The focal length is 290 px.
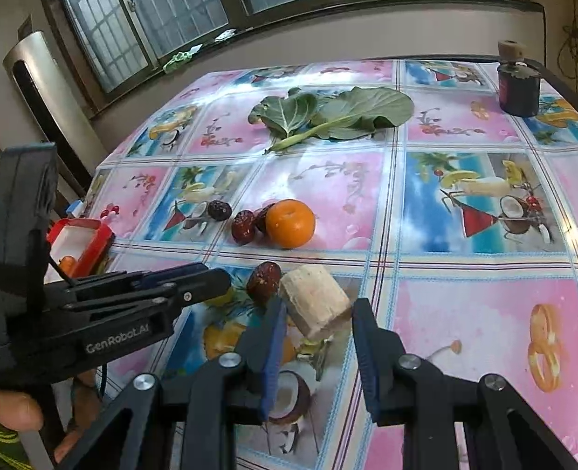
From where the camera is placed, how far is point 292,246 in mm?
210

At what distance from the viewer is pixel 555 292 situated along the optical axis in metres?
0.116

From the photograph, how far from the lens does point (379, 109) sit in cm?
31.5

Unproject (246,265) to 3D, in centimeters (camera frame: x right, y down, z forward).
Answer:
(-3.4, 2.4, 22.5)

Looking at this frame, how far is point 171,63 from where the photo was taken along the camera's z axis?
4.006 feet

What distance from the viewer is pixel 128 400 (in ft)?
0.194

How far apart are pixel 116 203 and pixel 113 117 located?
175.0 centimetres

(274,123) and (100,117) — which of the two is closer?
(274,123)

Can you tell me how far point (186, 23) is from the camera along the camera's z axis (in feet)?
4.124

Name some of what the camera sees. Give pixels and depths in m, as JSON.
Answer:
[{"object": "tan block", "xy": [316, 301], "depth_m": 0.115}]

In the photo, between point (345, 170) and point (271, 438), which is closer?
point (271, 438)

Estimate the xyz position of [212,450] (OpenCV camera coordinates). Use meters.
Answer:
(-0.018, 0.046, 0.048)

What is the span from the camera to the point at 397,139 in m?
0.274

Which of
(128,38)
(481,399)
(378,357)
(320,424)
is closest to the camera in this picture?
(481,399)

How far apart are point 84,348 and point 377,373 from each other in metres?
0.109

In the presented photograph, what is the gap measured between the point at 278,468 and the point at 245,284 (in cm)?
13.2

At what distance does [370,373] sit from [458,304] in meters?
0.101

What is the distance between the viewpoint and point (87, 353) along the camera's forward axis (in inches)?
3.44
